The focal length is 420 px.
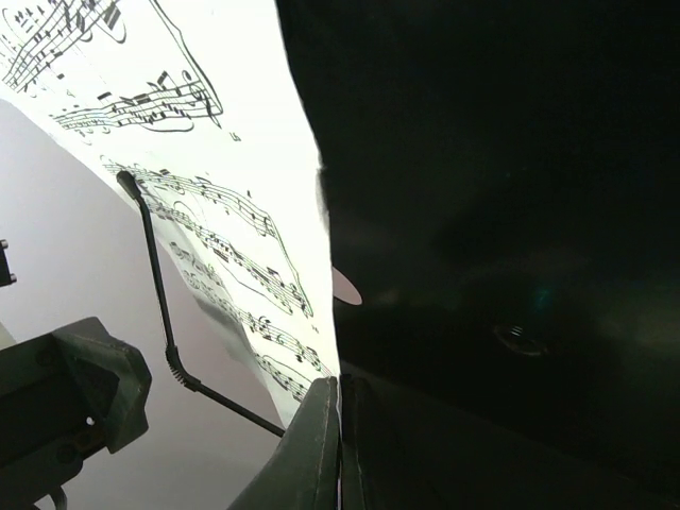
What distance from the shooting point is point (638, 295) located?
96mm

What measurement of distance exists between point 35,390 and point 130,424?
2.05 inches

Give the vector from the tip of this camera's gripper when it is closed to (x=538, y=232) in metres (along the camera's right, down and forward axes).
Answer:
(0.050, -0.039, 0.010)

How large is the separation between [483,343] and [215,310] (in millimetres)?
112

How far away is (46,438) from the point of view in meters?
0.194

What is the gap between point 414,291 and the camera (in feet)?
0.477

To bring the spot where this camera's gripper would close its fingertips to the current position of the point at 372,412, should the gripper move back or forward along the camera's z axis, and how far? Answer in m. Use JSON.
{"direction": "back", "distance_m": 0.023}

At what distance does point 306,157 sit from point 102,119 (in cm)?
8.7

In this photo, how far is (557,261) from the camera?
0.107 m

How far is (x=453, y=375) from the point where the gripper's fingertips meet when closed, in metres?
0.071

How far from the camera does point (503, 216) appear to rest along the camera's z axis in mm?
110

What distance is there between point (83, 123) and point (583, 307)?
0.525 ft

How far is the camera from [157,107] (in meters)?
0.086

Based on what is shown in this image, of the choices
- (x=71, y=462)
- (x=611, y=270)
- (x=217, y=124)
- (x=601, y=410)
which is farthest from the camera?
(x=71, y=462)

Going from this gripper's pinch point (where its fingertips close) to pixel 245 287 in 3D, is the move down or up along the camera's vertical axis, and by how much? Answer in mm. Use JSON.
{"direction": "up", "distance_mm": 24}

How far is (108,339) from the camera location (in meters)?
0.175

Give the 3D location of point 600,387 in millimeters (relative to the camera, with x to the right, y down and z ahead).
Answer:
(77, 39, 121)

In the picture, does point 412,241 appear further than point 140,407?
No

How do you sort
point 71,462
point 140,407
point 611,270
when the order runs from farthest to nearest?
point 71,462, point 140,407, point 611,270

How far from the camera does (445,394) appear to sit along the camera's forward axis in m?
0.162

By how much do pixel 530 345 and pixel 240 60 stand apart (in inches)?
4.67

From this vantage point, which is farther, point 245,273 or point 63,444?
point 63,444

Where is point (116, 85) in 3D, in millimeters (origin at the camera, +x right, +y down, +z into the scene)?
(-49, -37, 92)

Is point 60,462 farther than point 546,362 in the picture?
Yes

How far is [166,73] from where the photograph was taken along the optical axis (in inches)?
2.86

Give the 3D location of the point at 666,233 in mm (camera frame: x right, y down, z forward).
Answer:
(64, -4, 80)
